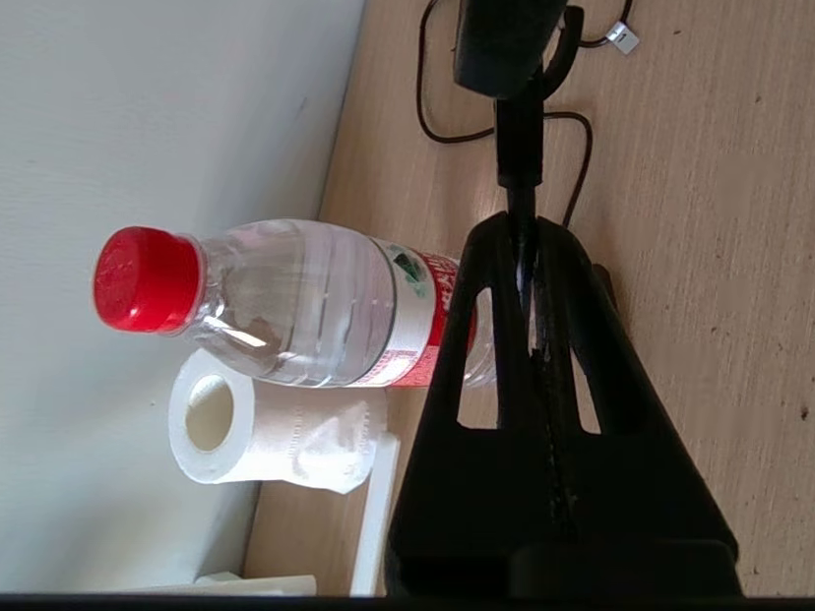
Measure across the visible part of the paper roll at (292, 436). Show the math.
Actual size ≈ 12.2 cm
Edges: (169, 409), (373, 455)
Size in pixels = sqrt((373 - 169)^2 + (455 - 409)^2) = 209 px
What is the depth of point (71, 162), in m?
0.35
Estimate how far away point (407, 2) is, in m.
0.48
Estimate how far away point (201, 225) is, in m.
0.42
